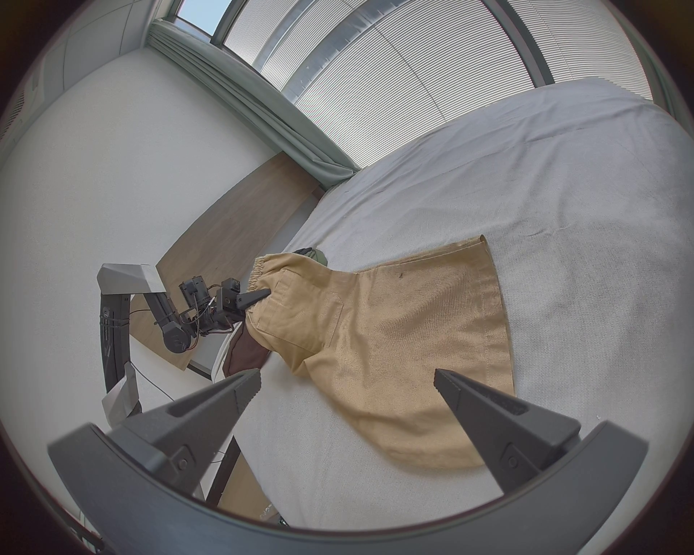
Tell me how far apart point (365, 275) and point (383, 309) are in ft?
0.332

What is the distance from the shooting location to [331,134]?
3.540ft

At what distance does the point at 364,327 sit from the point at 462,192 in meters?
0.327

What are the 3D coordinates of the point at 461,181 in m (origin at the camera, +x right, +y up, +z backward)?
(0.255, 0.214, -0.346)

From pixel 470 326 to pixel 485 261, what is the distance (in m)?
0.082

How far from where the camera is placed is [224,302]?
0.291m

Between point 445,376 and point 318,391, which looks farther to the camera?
point 318,391

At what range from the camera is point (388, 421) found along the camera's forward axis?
174 mm

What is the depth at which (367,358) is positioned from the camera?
25.2cm

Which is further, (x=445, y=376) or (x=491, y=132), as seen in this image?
(x=491, y=132)

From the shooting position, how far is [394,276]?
316 mm

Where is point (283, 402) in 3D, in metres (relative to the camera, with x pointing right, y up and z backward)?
(-0.116, -0.229, -0.298)

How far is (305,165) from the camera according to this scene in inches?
46.24

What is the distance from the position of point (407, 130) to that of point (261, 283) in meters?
1.235

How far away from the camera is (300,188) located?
1.267m

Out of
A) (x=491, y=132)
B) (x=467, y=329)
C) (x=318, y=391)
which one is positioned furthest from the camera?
(x=491, y=132)

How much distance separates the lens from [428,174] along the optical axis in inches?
18.34

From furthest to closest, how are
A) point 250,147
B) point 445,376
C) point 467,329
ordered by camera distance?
point 250,147
point 467,329
point 445,376

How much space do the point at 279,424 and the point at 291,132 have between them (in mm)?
1469

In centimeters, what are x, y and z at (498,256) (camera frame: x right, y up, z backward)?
(19.6, 2.9, -19.9)

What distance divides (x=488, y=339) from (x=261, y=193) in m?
1.289

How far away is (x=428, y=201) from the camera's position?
0.386 metres

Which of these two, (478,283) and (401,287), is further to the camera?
(401,287)
